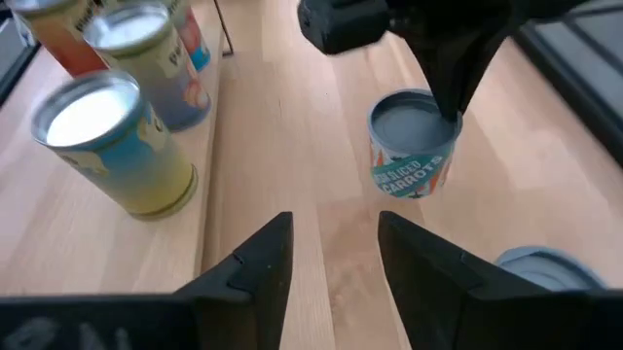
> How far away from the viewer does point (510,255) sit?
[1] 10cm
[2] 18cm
[2]
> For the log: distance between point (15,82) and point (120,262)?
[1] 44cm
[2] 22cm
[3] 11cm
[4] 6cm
[1]
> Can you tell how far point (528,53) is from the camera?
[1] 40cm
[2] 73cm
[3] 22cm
[1]
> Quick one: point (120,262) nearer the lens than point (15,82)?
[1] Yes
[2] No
[1]
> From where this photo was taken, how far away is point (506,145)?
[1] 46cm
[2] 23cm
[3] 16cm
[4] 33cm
[4]
